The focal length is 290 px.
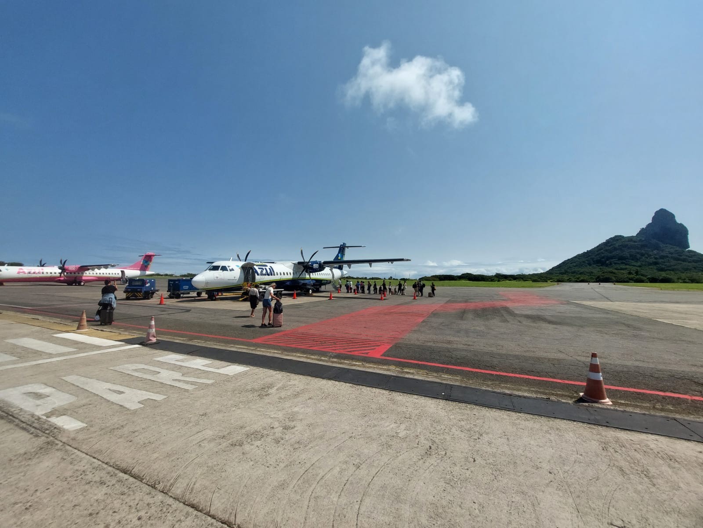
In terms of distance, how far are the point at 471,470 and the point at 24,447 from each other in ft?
16.8

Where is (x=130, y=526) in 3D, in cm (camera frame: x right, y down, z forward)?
(-177, 209, 231)

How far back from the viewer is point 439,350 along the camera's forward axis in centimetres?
842

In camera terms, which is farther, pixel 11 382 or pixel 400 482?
pixel 11 382

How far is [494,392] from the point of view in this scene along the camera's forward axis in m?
5.34

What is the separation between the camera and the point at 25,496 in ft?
8.58

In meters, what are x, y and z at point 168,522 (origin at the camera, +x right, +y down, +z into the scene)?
(-1.50, 2.11, 2.37)

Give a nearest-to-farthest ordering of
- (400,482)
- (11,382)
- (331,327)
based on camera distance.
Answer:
(400,482) → (11,382) → (331,327)

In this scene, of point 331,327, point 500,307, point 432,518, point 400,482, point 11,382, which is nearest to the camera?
point 432,518

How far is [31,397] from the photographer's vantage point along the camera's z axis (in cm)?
473

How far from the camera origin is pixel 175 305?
2006cm

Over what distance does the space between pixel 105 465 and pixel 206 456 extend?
997 millimetres

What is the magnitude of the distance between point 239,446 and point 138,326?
36.1 feet

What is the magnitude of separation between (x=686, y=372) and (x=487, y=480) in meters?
7.18

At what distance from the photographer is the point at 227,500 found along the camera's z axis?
263 centimetres

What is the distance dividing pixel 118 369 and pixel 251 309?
924 cm

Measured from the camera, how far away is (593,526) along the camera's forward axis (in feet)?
7.75

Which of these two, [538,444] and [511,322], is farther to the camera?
[511,322]

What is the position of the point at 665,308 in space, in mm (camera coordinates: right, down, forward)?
(22542, 3198, 20781)

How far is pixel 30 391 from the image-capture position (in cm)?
495

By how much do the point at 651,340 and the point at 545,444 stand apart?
33.6ft

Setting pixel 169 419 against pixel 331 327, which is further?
pixel 331 327

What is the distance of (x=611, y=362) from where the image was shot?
7426 millimetres
